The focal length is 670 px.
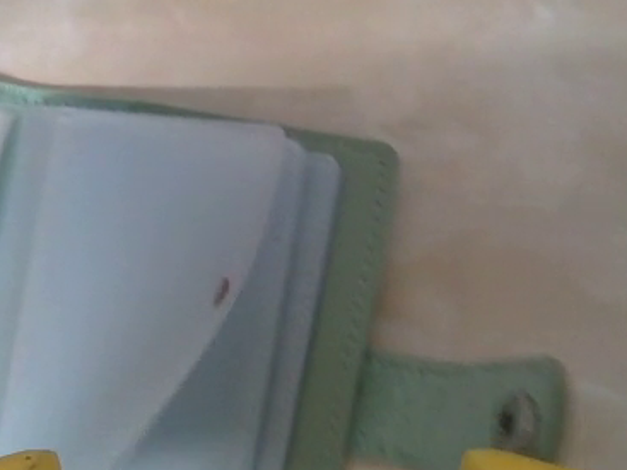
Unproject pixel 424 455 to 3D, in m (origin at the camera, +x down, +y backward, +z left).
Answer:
(0.043, -0.134, -0.021)

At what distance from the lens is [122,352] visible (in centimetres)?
14.1

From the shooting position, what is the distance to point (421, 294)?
13.7 centimetres

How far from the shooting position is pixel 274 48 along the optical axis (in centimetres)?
14.6

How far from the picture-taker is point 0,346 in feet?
0.470

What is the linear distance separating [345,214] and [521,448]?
56 mm

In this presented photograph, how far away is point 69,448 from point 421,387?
0.244 feet

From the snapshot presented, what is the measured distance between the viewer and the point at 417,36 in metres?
0.143

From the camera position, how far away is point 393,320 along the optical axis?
0.137 metres

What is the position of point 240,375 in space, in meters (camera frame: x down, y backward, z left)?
(0.028, -0.132, 0.015)

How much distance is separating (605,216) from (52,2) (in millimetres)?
129

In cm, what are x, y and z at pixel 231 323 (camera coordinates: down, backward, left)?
(1.8, -13.4, 1.7)

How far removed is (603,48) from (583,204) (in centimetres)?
3.2

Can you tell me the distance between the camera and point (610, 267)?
0.134 metres

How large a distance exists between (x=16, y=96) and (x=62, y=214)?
0.102 feet

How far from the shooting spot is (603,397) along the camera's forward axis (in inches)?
5.19

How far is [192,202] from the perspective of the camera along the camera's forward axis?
14.3 cm

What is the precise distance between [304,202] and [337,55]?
0.033 m
